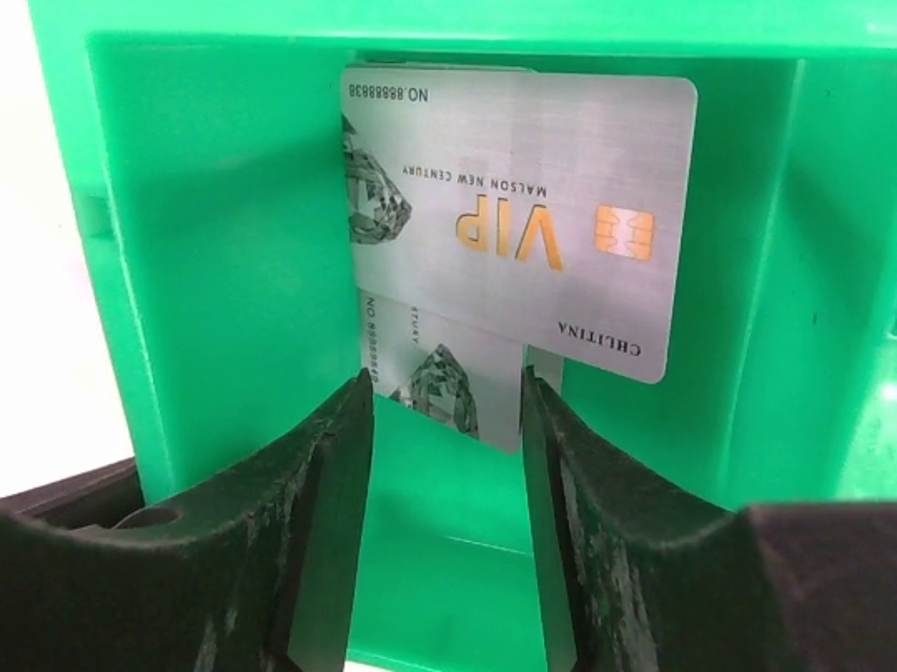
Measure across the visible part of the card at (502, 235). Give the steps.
Physical size ≈ 5.6 cm
Edge pixels: (492, 332), (521, 71)
Size in the image = √((521 - 492)² + (332 - 71)²) = 263 px
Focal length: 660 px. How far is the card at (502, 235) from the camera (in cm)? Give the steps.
Distance from the camera = focal length · physical size / size in the image = 660 · 5.6 / 263 = 14.1 cm
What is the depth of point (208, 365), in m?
0.123
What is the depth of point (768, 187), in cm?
12.7
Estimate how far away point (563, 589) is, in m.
0.087
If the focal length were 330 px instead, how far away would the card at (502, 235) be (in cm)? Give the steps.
Distance from the camera = focal length · physical size / size in the image = 330 · 5.6 / 263 = 7.0 cm
